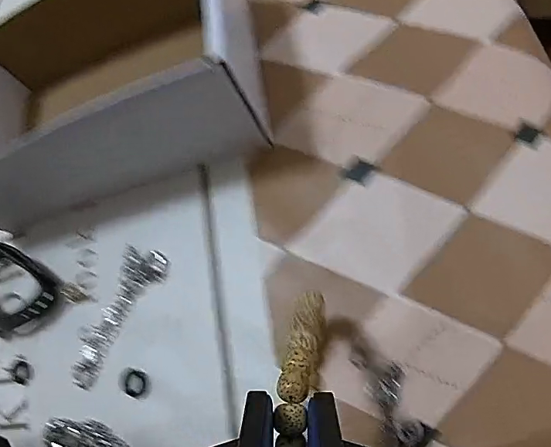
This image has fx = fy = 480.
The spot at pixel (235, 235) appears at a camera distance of 23 cm.
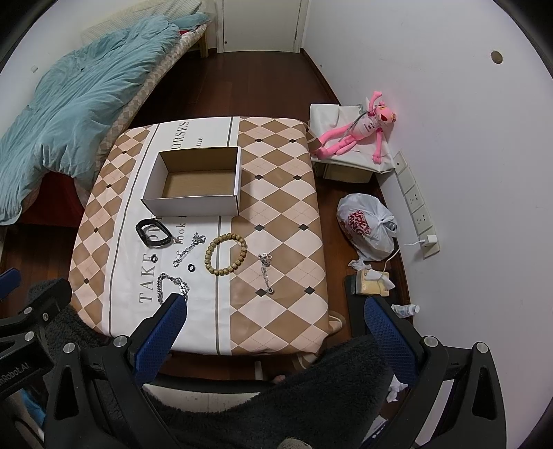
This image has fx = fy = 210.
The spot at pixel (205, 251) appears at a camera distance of 38 cm.
